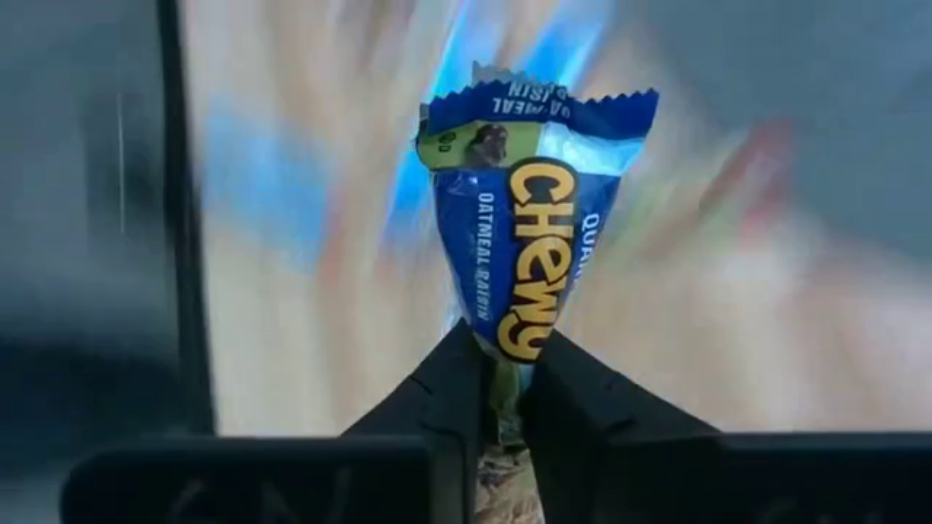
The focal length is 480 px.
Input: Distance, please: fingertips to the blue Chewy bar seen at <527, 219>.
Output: 4.4 cm
